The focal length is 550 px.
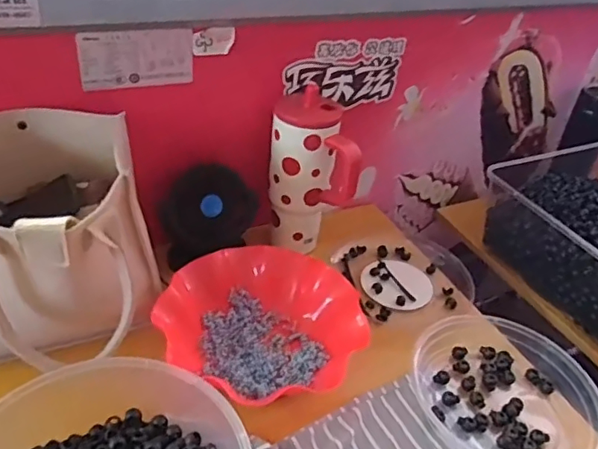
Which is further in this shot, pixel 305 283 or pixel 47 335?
pixel 305 283

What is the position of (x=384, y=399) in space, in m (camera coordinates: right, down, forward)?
(0.094, 0.192, 0.606)

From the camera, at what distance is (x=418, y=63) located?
0.808m

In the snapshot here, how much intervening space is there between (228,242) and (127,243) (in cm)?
23.3

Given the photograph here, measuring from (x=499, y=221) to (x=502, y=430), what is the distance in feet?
1.241

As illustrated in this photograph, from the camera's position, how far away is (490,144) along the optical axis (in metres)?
0.988

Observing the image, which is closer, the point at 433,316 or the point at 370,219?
the point at 433,316

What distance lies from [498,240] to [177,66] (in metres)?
0.559

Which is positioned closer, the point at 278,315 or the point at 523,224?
the point at 278,315

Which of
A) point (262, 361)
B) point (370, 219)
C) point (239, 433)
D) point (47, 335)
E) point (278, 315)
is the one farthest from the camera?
point (370, 219)

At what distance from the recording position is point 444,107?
2.908 feet

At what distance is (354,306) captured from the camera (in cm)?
64.4

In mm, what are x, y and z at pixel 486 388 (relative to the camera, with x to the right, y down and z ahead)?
(212, 185, 627)

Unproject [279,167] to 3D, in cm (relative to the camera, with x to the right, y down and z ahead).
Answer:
(-2.6, -7.5, 72.8)

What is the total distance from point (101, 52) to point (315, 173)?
0.289 metres

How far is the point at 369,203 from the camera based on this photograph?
0.942 meters

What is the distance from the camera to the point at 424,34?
77.5 cm

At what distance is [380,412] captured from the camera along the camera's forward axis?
59.4 centimetres

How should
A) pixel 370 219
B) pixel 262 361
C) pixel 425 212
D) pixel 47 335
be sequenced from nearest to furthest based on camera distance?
1. pixel 47 335
2. pixel 262 361
3. pixel 370 219
4. pixel 425 212

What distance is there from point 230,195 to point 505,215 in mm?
434

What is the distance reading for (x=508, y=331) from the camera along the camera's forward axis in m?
0.691

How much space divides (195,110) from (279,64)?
0.404ft

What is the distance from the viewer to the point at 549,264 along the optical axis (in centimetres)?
80.1
